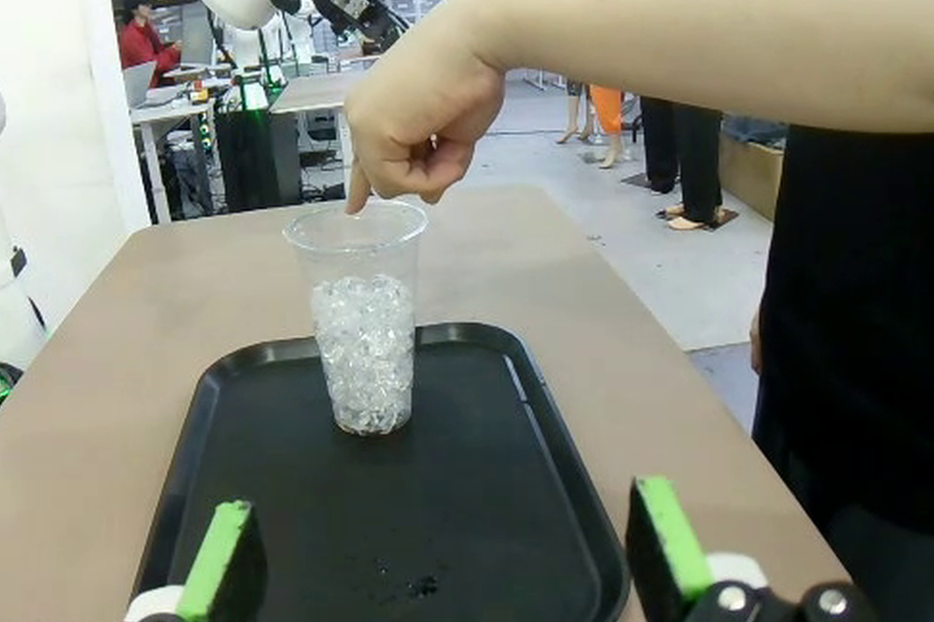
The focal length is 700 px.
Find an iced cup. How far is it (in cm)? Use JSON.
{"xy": [358, 256], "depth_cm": 40.7}
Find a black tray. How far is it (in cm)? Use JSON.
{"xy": [442, 551], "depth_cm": 35.7}
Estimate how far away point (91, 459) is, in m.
0.47
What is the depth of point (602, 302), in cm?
60.7
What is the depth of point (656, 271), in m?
2.70
